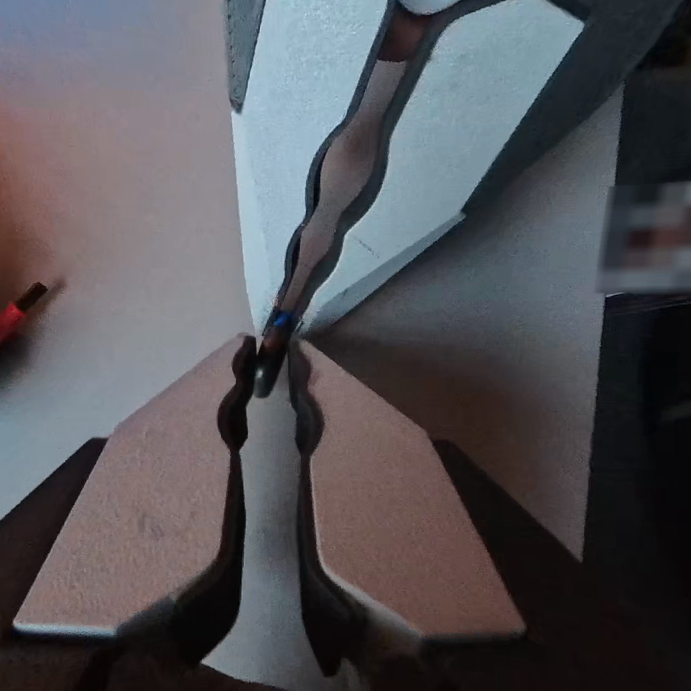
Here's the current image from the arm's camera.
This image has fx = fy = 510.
i need the depth for the blue pin at (x=281, y=319)
(in millimetres)
=> 152 mm
Please tell me the depth of the spot at (x=43, y=341) as seen from the camera. (in millimetres)
=> 172 mm
How far does the spot at (x=310, y=562) lie from the point of view of this shot in millimetres?
=> 70 mm
Which is nearer to us in this shot, the spot at (x=414, y=266) or the grey table at (x=59, y=77)?
=> The spot at (x=414, y=266)
Estimate how far from the lens the spot at (x=131, y=83) is. (in millimetres)
=> 212 mm
please estimate depth for the spot at (x=108, y=557)
(in millimetres)
=> 66 mm
distance camera the spot at (x=594, y=39)
(in millimetres)
=> 116 mm
Let me know the depth of the spot at (x=501, y=46). (in millimetres)
=> 117 mm
